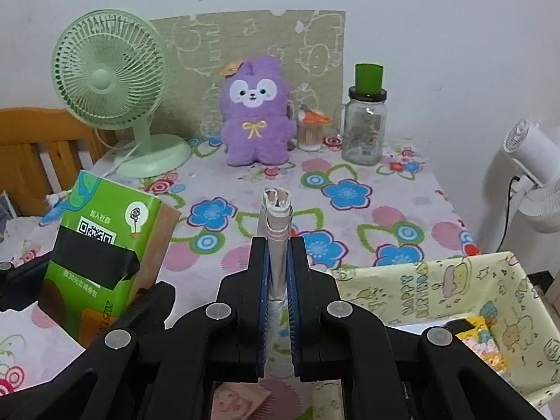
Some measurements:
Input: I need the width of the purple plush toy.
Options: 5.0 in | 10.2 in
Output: 5.0 in
